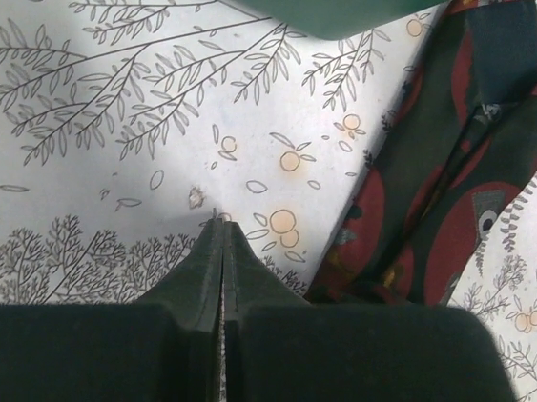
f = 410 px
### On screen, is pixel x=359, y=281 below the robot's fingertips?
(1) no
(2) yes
(2)

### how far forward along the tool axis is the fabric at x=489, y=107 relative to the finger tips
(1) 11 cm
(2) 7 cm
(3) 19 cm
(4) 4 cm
(2)

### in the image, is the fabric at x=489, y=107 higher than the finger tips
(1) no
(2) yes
(2)

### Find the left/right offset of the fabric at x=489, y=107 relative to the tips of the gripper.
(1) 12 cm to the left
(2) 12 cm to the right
(2)

